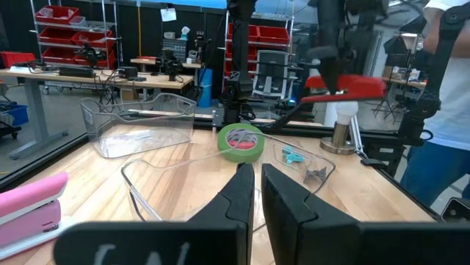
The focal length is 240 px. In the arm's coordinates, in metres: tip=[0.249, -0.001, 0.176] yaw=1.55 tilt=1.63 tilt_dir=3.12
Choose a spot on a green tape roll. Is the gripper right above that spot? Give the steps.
Green tape roll: at (239, 155)
Where the gripper would land: below the image
Error right in the image: about 0.008 m
Error up in the image: about 0.409 m
Image right, in the arm's axes = (cos(yaw), sin(yaw)) = (cos(1.55), sin(1.55)) = (0.021, 1.000)
Image up, in the arm's axes = (-sin(yaw), cos(yaw)) = (-1.000, 0.021)
Move = error right * image right + error up * image up = 0.008 * (0.021, 1.000) + 0.409 * (-1.000, 0.021) = (-0.409, 0.017) m
Goal = tip + move = (0.249, -0.001) + (-0.409, 0.017) = (-0.160, 0.016) m
Length of the move = sqrt((-0.409)^2 + 0.017^2) = 0.409 m
Lined up (within 0.02 m)? 0.409 >= 0.02, so no
